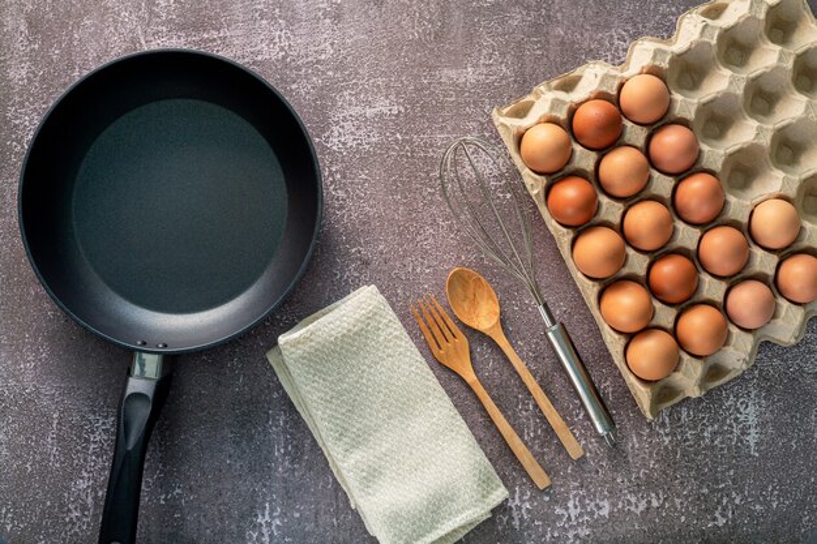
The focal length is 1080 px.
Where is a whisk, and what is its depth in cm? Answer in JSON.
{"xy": [510, 247], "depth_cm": 93.9}
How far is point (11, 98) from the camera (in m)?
0.941
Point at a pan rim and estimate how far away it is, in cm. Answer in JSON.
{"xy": [273, 300], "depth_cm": 90.5}
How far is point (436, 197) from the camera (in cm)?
94.5
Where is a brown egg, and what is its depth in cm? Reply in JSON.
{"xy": [627, 305], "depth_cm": 87.6}
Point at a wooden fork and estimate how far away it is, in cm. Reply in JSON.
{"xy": [462, 365], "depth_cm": 92.8}
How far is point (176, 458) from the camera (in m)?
0.920
